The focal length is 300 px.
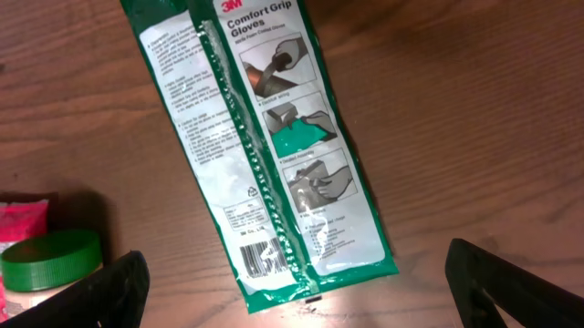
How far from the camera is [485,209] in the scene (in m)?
0.245

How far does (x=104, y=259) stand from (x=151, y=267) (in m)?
0.049

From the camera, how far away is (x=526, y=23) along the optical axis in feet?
0.721

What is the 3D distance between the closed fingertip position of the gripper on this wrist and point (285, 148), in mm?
145

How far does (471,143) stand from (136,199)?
0.295m

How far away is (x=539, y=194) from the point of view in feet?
0.784

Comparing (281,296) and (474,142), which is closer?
(474,142)

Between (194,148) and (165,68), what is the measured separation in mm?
68

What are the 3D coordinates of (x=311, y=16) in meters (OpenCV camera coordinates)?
(0.018, -0.115, 0.233)

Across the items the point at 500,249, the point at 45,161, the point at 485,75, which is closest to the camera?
the point at 485,75

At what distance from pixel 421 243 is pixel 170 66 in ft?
0.840

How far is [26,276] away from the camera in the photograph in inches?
8.67

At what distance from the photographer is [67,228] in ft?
0.931

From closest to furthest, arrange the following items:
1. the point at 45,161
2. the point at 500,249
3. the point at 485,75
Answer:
the point at 485,75
the point at 500,249
the point at 45,161

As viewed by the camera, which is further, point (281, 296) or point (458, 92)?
point (281, 296)

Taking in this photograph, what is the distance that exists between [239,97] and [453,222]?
20.6cm

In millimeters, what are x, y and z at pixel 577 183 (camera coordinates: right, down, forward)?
(230, 17, 235)

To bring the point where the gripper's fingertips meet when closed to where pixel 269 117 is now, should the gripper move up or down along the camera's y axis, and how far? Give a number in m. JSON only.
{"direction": "up", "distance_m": 0.070}

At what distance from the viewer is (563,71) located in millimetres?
223

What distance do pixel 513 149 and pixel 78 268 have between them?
0.364 meters

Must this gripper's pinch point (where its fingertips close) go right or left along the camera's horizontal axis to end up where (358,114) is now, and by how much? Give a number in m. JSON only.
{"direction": "right", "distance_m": 0.056}

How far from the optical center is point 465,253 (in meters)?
0.085

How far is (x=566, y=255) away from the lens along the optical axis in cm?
24.5

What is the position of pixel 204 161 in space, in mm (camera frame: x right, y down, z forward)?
(-70, -1, 245)

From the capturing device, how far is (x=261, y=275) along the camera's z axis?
258mm

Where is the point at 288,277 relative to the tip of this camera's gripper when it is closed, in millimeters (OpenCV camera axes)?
(0, 64, 160)
